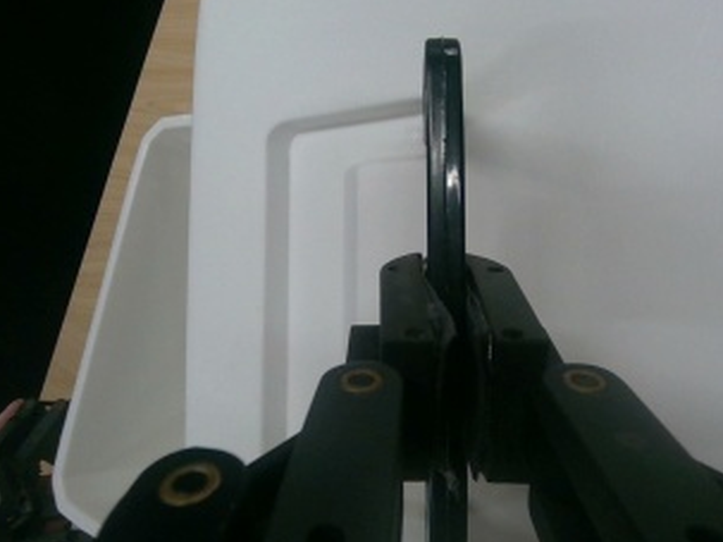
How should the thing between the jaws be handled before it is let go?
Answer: Keep a steady grip on it and lower it gently until it is supported, so it doesn't fall over when the jaws open.
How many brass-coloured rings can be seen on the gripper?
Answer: Three brass-coloured rings can be seen.
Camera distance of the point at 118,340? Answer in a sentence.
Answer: The depth is 36.9 centimetres.
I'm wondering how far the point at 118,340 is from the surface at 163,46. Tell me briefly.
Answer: Just about 33.5 centimetres.
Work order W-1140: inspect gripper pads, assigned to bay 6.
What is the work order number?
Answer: The work order number is W-1140.
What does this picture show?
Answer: A black robot gripper holds a thin, dark, glossy object upright over a white surface with a recessed outline, with a white container to the left on a wooden surface.
